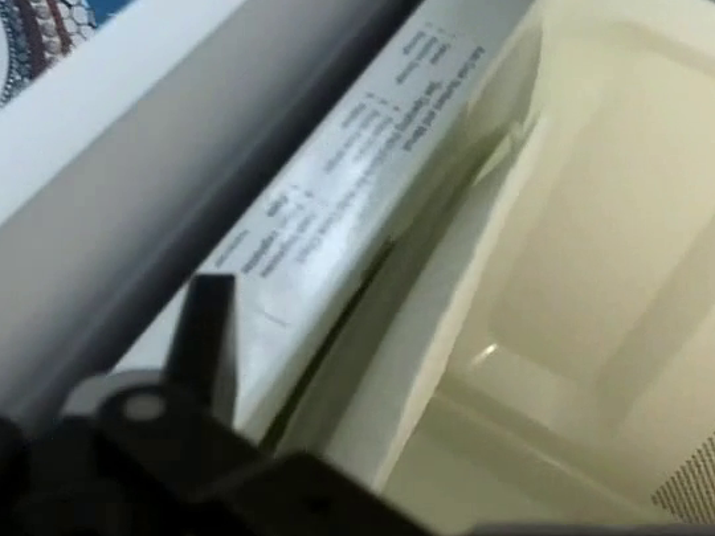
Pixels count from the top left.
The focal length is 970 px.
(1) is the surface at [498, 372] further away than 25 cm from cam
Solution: Yes.
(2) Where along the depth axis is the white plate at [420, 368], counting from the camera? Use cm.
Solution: Around 25.2 cm.
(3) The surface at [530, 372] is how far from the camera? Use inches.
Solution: Maybe 20.6 in.
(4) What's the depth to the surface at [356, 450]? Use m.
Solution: Approximately 0.238 m.
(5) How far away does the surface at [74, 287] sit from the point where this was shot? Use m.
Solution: Somewhere near 0.208 m.
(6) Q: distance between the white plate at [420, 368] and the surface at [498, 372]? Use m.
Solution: ~0.284 m
